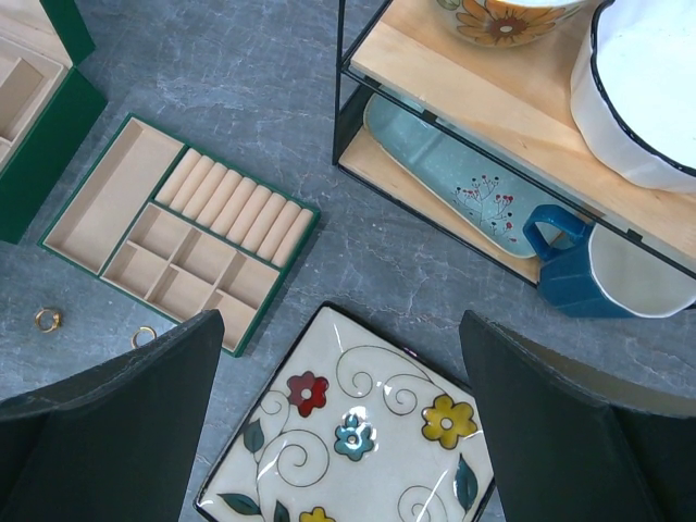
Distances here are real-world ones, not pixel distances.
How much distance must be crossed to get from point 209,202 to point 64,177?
15.8 cm

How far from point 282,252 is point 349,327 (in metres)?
0.09

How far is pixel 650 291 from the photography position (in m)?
0.29

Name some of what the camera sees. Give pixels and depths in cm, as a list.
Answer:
- floral plate [375,473]: 37.2 cm

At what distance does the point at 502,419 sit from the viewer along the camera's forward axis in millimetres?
112

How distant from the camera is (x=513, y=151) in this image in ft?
0.87

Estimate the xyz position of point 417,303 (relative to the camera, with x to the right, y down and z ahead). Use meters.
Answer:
(0.069, 0.041, 0.412)

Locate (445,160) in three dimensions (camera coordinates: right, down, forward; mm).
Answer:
(96, -98, 412)

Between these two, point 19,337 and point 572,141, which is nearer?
point 572,141

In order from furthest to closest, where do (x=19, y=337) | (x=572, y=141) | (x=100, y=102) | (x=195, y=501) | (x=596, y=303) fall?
(x=100, y=102), (x=19, y=337), (x=195, y=501), (x=596, y=303), (x=572, y=141)

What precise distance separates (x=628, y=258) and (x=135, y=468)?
0.32 metres

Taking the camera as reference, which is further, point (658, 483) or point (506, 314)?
point (506, 314)

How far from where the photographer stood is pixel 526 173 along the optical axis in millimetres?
277

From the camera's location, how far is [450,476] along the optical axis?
370 millimetres

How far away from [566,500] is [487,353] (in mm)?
47

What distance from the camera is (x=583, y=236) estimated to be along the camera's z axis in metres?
0.31

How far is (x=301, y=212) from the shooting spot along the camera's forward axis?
0.41m

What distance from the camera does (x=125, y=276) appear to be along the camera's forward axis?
403 mm
